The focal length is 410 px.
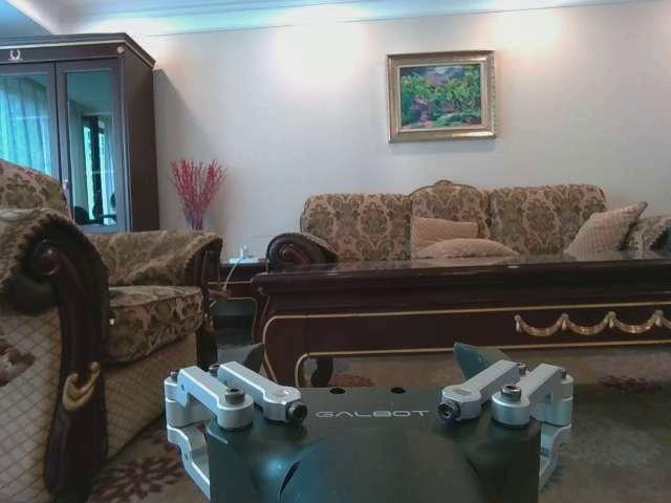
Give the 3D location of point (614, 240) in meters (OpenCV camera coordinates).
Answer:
(1.581, -0.094, 2.331)

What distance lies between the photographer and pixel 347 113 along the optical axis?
125.50 inches

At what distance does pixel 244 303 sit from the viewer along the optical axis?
3084mm

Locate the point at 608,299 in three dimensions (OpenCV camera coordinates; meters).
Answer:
(0.650, 0.101, 0.980)

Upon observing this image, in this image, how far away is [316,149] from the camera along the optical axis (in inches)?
126.01

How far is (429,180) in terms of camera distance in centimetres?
317.0

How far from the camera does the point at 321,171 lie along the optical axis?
126.01 inches

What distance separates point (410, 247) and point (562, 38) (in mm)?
2036

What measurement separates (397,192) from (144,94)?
2054mm

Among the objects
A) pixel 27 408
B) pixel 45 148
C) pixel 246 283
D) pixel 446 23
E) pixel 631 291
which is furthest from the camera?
pixel 446 23

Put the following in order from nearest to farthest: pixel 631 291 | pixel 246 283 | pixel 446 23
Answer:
pixel 631 291 < pixel 246 283 < pixel 446 23

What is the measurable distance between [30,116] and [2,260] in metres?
2.88

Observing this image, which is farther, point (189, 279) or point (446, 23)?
point (446, 23)

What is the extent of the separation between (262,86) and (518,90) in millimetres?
1966

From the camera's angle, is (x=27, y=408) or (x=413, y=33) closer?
(x=27, y=408)

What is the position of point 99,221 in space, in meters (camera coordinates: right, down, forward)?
(-1.688, -0.250, 2.905)

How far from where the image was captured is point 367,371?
1928mm

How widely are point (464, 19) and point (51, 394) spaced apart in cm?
347.8

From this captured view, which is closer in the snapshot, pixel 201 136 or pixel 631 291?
pixel 631 291

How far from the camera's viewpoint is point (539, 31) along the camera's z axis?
3.11 metres

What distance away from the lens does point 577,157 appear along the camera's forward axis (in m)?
3.10

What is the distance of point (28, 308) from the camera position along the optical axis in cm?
84.6

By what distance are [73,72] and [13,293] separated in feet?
9.07
